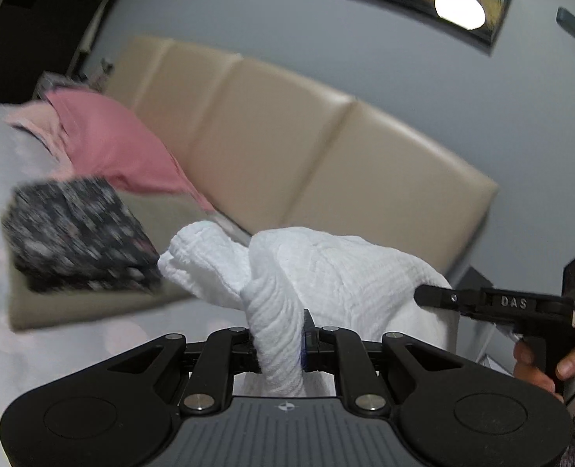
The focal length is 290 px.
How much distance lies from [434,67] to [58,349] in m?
1.11

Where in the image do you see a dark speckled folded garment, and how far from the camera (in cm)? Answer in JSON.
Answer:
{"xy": [76, 236], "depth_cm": 32.5}

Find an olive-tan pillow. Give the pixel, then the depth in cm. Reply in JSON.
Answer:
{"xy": [88, 303], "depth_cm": 30.4}

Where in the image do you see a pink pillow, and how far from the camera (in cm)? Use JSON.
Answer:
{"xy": [115, 146], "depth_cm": 63.4}

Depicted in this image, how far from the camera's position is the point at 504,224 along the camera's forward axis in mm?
692

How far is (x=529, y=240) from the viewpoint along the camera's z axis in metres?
0.66

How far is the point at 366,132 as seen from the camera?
76.9 centimetres

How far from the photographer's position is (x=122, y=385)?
0.192 feet

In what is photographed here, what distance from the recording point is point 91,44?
1.55 metres

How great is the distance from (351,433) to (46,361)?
1.156 feet

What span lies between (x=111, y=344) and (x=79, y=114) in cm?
77.6

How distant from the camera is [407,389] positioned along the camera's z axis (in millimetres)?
65

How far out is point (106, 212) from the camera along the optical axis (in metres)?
0.40

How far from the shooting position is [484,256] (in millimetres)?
727

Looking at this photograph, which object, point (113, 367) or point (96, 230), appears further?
point (96, 230)

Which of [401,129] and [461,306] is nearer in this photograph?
[461,306]

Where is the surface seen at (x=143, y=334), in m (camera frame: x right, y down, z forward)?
(-0.202, 0.139, 0.356)

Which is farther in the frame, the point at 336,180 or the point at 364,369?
the point at 336,180

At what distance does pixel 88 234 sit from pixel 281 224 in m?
0.61

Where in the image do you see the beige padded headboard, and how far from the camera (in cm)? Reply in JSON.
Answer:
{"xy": [304, 142], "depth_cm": 84.6}

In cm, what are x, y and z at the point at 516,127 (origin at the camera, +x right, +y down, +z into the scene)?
(69.7, -33.5, 64.1)
